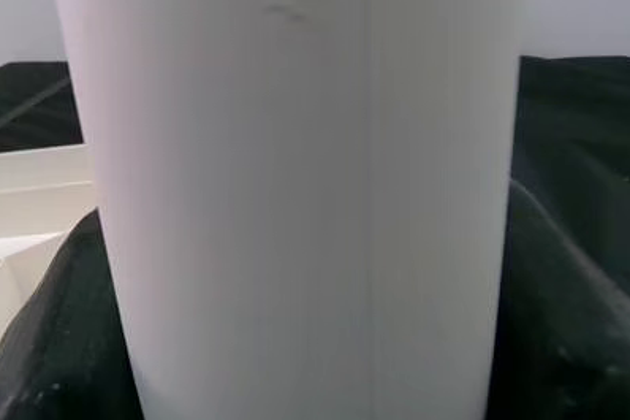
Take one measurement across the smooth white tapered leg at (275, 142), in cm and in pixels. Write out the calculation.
True span: about 4.0 cm
Edge pixels: (91, 142), (508, 142)
Span in the image = 508 - 91 = 417 px
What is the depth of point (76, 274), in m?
0.066
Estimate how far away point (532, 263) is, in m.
0.062
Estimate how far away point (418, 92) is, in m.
0.058
